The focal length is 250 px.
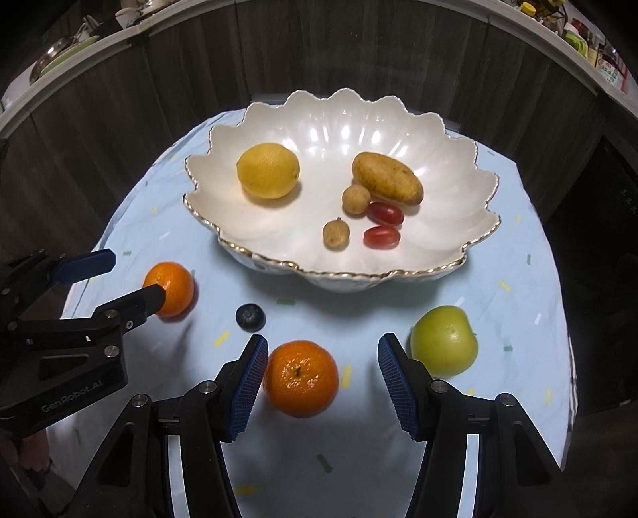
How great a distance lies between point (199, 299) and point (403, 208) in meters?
0.20

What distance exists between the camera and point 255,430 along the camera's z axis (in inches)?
5.38

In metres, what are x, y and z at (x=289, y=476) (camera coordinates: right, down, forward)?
(-0.022, 0.132, 0.121)

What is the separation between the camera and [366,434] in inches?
5.38

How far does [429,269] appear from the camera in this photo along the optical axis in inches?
4.95

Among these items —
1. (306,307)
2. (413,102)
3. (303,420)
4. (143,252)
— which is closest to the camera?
(303,420)

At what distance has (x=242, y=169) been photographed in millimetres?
200

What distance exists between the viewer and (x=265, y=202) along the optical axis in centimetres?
23.0

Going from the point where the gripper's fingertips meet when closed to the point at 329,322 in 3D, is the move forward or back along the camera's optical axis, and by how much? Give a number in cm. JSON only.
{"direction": "forward", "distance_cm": 4.9}

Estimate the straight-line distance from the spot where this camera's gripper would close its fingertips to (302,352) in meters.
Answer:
0.02

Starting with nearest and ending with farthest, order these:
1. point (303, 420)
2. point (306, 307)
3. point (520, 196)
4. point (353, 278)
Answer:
point (353, 278), point (303, 420), point (306, 307), point (520, 196)

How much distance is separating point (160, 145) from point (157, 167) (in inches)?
24.50

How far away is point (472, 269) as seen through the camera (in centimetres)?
19.8

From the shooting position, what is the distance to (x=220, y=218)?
183mm

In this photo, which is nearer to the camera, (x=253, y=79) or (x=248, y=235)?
(x=248, y=235)

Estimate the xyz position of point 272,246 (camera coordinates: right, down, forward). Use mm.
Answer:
(-42, -24, 201)

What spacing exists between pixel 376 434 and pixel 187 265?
20.8 centimetres

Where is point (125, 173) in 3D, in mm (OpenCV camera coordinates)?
(-645, -332, 562)

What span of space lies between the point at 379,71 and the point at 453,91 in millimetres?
184

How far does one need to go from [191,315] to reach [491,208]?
13.16 inches

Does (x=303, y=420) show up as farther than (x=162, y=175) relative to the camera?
No

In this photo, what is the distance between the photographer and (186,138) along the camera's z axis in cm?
30.8

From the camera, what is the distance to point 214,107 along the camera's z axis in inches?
23.17

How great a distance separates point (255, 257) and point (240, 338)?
0.246 feet

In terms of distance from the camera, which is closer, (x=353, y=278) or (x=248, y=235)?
(x=353, y=278)

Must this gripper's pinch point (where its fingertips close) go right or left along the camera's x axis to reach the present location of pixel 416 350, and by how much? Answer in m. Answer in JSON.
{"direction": "right", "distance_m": 0.058}

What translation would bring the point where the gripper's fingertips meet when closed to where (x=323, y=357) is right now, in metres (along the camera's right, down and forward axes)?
(-0.001, 0.011, 0.008)
